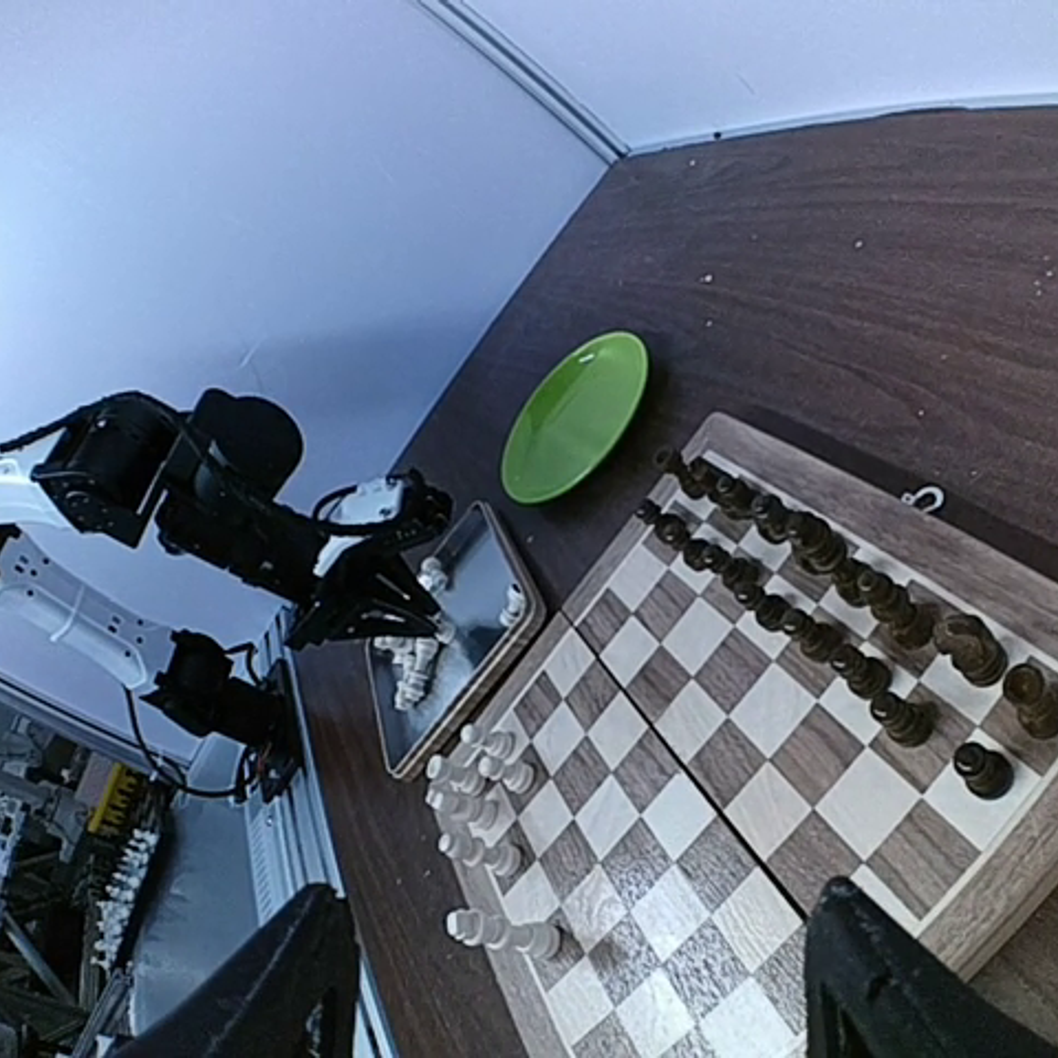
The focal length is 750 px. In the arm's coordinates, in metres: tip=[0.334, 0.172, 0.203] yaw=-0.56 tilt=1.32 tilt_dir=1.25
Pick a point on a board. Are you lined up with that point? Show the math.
Board: pixel (821, 799)
Where the gripper would land if lowered vertically: (976, 989)
Offset right in the image ≈ -0.032 m
Offset up in the image ≈ 0.081 m
Image right, in the arm's axes = (cos(yaw), sin(yaw)) = (cos(-0.56), sin(-0.56)) = (0.847, -0.531)
Image up, in the arm's axes = (-sin(yaw), cos(yaw)) = (0.531, 0.847)
Move = offset right * image right + offset up * image up = -0.032 * (0.847, -0.531) + 0.081 * (0.531, 0.847) = (0.016, 0.086) m
Target = tip + move = (0.334, 0.172) + (0.016, 0.086) = (0.350, 0.258) m
Length of the move = sqrt(0.016^2 + 0.086^2) = 0.087 m
Lined up (within 0.02 m)? 0.087 >= 0.02, so no
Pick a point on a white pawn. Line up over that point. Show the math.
White pawn: pixel (516, 776)
Where the gripper would land if lowered vertically: (976, 989)
Offset right in the image ≈ -0.195 m
Offset up in the image ≈ 0.153 m
Image right, in the arm's axes = (cos(yaw), sin(yaw)) = (cos(-0.56), sin(-0.56)) = (0.847, -0.531)
Image up, in the arm's axes = (-sin(yaw), cos(yaw)) = (0.531, 0.847)
Move = offset right * image right + offset up * image up = -0.195 * (0.847, -0.531) + 0.153 * (0.531, 0.847) = (-0.084, 0.233) m
Target = tip + move = (0.334, 0.172) + (-0.084, 0.233) = (0.250, 0.405) m
Length of the move = sqrt((-0.084)^2 + 0.233^2) = 0.248 m
Lined up to begin with (within 0.02 m)? 0.248 >= 0.02, so no
